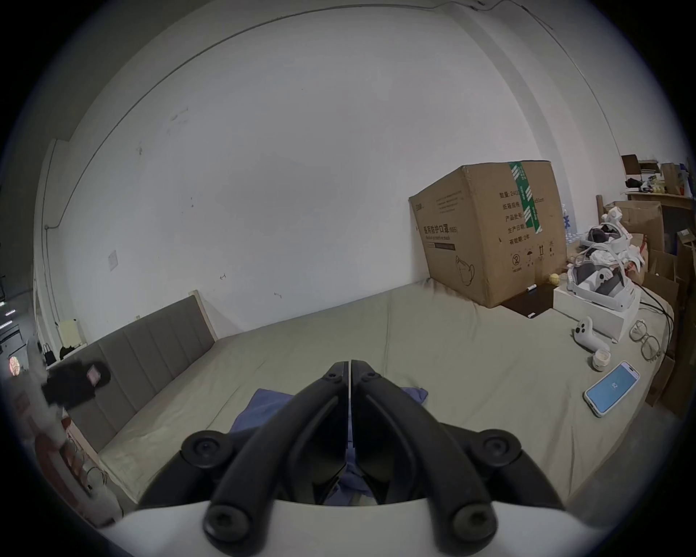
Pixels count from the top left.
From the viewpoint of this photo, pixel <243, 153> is 105.0 cm away.
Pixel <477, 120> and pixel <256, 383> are 201.9 cm apart.
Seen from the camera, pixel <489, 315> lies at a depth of 57.0 cm.
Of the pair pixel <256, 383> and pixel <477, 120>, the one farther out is pixel <477, 120>.
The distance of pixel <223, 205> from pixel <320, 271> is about 76.8 cm.
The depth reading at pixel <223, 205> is 110.8 cm.
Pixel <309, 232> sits 115.7 cm from the camera.
